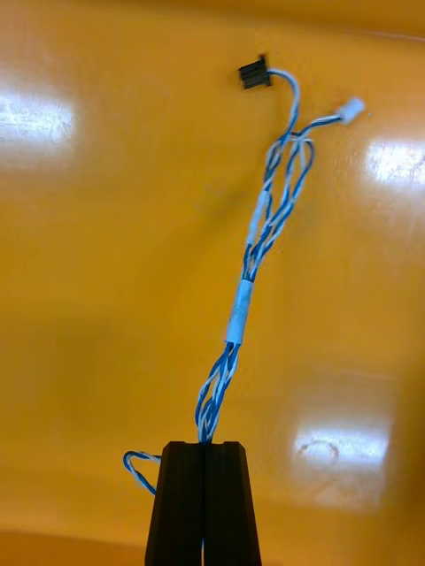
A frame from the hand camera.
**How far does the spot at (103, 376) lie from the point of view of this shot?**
~168 millimetres

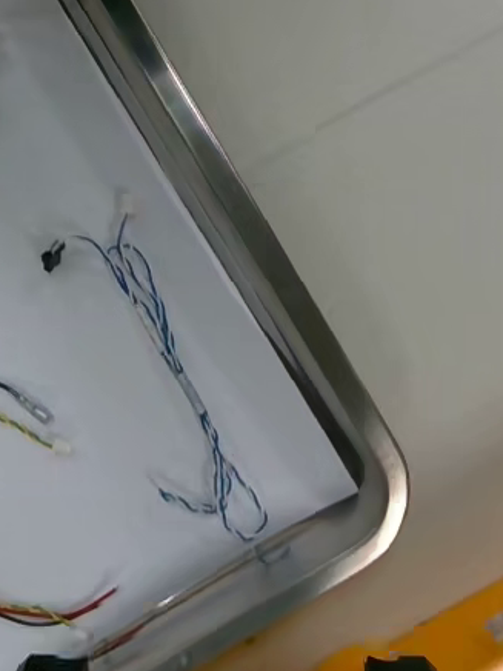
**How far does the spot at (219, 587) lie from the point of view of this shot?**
~272 millimetres

